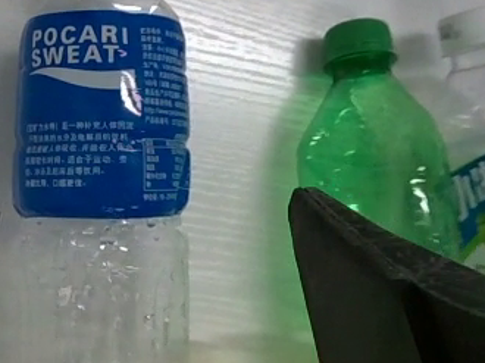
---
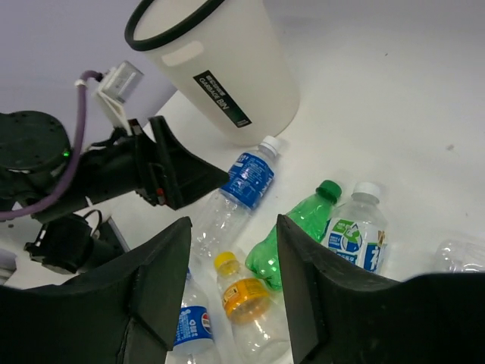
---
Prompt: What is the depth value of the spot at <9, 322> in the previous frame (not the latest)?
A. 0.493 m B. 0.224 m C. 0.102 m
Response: B.

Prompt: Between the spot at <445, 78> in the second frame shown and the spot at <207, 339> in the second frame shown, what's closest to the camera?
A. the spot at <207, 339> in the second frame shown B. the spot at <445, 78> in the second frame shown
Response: A.

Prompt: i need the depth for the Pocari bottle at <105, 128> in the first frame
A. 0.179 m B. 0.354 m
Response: A.

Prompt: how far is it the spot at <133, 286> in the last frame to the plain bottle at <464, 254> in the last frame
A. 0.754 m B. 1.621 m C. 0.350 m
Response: C.

